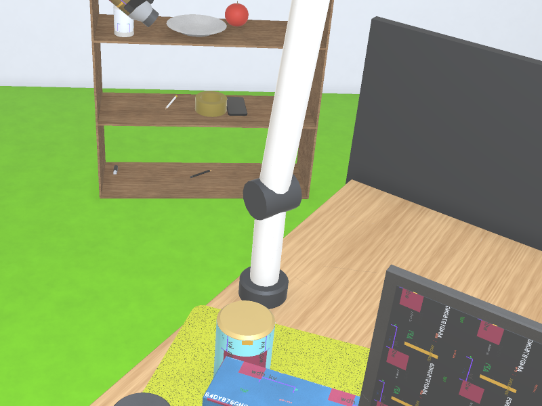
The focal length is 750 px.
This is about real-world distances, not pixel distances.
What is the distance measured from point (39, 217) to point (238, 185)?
73.4 centimetres

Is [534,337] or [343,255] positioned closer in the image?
[534,337]

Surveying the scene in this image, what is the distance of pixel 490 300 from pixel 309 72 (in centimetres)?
51.4

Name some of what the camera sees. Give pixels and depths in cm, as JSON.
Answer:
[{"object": "can", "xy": [244, 333], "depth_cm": 91.7}]

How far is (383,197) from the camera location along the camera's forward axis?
4.681ft

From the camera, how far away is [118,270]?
7.741 feet

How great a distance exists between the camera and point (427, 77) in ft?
4.252

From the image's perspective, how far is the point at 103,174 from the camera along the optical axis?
2785 mm

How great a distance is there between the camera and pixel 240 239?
2.555 m

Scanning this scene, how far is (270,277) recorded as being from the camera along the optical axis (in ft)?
3.643

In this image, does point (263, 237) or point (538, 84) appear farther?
point (538, 84)

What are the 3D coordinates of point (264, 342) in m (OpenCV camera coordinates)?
(-0.008, 0.173, 0.927)

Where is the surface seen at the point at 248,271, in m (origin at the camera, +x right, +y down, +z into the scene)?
(-0.034, 0.105, 1.145)

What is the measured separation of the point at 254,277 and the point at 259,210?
13.1cm

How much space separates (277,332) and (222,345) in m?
0.166

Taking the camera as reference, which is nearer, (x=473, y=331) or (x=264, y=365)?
(x=473, y=331)

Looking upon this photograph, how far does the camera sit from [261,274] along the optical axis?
110.6cm

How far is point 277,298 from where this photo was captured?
3.669ft
